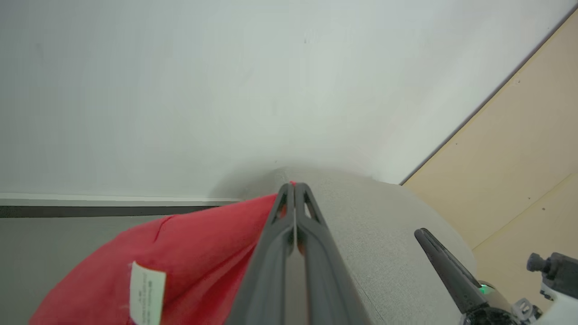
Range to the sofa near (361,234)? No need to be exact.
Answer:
0.49 m
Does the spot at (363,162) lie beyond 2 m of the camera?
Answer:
No
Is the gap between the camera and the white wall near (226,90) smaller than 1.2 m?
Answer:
Yes
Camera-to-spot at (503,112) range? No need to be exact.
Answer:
1.21 m
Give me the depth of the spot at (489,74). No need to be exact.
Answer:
1.13 m
